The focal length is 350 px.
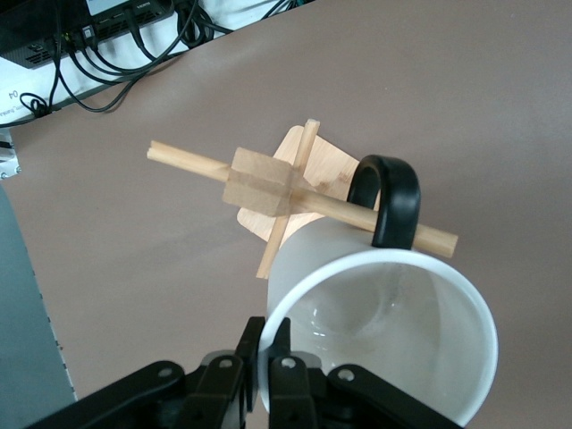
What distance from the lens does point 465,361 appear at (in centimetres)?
15.4

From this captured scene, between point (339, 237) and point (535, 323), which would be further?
point (535, 323)

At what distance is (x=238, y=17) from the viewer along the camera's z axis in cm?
49.7

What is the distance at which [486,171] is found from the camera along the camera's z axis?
45.2 cm

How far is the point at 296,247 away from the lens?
0.178 meters

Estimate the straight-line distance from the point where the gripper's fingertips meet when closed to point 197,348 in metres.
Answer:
0.404

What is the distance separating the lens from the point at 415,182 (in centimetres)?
13.5

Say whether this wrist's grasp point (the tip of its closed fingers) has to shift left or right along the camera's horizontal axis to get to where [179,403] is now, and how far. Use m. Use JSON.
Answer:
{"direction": "left", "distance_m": 0.024}

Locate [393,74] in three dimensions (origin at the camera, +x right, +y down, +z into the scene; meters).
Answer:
(0.141, -0.193, 0.463)

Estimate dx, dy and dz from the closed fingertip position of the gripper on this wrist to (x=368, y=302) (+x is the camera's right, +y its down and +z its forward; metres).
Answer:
(0.060, -0.009, 0.053)

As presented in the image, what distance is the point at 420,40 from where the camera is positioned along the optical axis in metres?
0.456

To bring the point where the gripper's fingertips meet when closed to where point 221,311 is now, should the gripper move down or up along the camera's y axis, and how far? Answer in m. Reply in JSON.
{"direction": "down", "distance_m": 0.076}

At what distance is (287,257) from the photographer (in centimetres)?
17.6

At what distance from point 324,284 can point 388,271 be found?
0.039m

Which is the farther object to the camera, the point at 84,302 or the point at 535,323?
the point at 84,302

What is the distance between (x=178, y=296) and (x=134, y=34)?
0.387 m

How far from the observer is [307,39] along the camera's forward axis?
0.478 metres

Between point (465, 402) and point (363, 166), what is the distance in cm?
11.4

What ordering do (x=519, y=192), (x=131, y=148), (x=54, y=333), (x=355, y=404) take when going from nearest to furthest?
(x=355, y=404) → (x=519, y=192) → (x=131, y=148) → (x=54, y=333)

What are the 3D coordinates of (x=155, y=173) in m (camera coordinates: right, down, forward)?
(-0.202, -0.067, 0.520)

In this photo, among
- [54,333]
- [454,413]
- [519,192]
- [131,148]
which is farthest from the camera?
[54,333]

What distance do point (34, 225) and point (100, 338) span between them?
0.694 feet

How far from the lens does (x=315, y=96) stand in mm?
479

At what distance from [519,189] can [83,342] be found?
2.239 feet

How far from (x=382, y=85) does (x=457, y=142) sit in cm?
12.6

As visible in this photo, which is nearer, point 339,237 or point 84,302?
point 339,237

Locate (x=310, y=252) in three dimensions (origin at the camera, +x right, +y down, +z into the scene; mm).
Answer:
(10, 15, 157)
